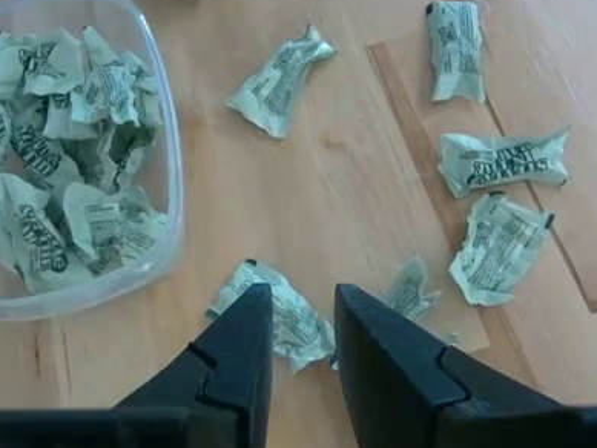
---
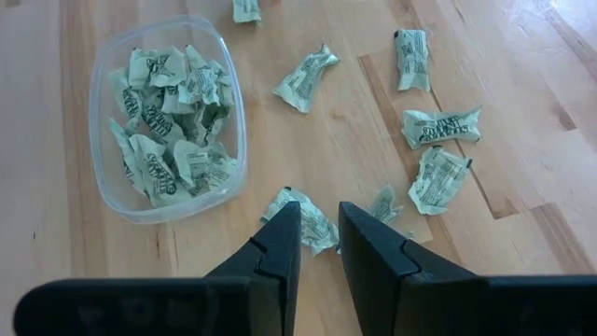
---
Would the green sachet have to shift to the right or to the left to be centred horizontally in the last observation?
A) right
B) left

B

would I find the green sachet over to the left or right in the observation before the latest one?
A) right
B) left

A

